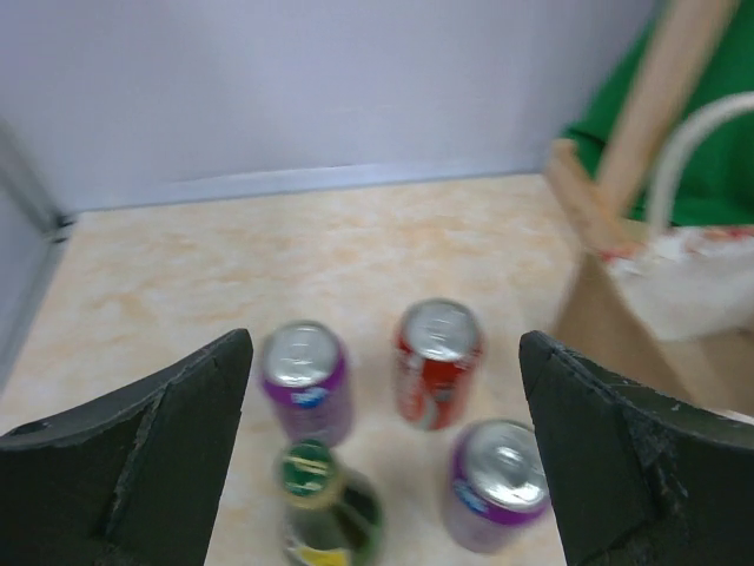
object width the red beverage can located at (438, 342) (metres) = 0.06
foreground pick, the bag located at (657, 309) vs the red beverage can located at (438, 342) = red beverage can
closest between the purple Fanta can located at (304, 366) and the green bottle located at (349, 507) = green bottle
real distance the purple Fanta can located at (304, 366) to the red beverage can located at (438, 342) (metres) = 0.09
